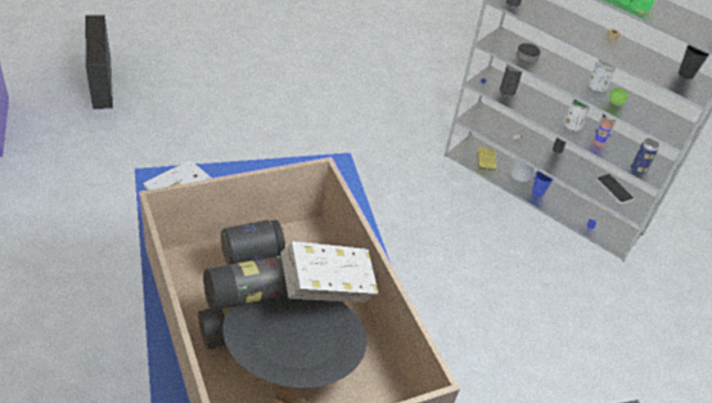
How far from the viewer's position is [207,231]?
1.60 m

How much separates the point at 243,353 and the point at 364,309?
1.060ft

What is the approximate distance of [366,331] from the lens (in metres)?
1.50

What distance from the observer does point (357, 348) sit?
135.6 cm

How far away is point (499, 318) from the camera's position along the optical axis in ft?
8.29

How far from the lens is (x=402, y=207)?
2864 mm

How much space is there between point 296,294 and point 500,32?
5.994 feet

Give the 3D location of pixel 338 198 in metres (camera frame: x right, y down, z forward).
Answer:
(-0.037, -0.005, 1.585)

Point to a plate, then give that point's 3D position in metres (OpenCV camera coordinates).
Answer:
[296, 340], at (-0.108, 0.252, 1.355)

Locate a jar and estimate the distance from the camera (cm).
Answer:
(252, 241), 147.4 cm

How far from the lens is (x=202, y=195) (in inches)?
60.11

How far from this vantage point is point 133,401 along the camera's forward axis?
2167 mm

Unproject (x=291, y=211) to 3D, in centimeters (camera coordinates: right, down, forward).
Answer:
(-14.4, 2.3, 166.4)

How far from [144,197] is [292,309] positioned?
0.36 meters

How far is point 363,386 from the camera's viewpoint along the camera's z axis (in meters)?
1.40

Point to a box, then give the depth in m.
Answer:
(328, 273), 1.349 m

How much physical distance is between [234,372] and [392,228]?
1446 millimetres
